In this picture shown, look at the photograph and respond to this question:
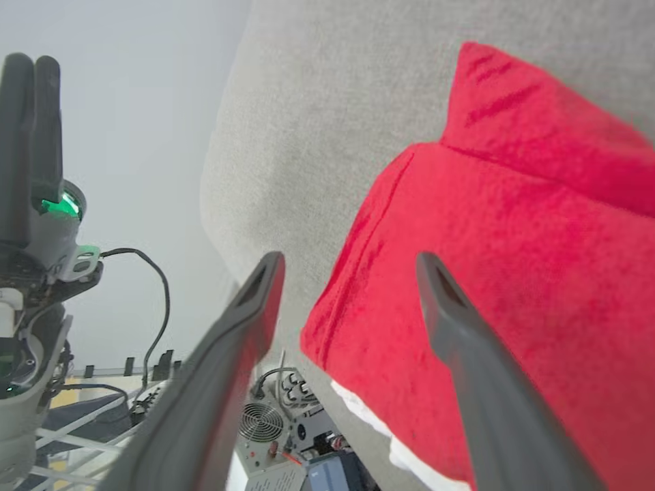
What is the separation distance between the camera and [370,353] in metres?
0.17

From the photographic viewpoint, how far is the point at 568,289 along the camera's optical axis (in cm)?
11.8

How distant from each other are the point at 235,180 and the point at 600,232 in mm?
323

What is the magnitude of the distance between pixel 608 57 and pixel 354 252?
0.14 metres

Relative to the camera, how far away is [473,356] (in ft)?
0.23

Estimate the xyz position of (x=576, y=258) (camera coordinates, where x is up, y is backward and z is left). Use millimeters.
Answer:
(-5, -118, -93)

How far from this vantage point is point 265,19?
370 millimetres

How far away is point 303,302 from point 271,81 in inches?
8.64

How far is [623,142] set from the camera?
4.25 inches

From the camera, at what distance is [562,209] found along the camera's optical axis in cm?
12.2

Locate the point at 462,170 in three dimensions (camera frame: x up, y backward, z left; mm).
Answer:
(35, -150, -63)

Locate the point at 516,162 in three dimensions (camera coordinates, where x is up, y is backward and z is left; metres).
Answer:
(0.035, -0.134, -0.079)

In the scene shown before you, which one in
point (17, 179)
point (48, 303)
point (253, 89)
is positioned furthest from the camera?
point (253, 89)

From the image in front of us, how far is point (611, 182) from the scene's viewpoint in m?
0.11

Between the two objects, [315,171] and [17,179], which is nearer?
[17,179]

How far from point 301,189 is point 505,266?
16.8 centimetres

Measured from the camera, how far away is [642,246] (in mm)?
104

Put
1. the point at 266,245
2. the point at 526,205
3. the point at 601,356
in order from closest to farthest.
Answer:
the point at 601,356 → the point at 526,205 → the point at 266,245

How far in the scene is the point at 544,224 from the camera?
127 mm

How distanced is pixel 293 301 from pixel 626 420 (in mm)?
204

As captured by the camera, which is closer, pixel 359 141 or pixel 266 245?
pixel 359 141

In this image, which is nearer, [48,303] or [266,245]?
[48,303]
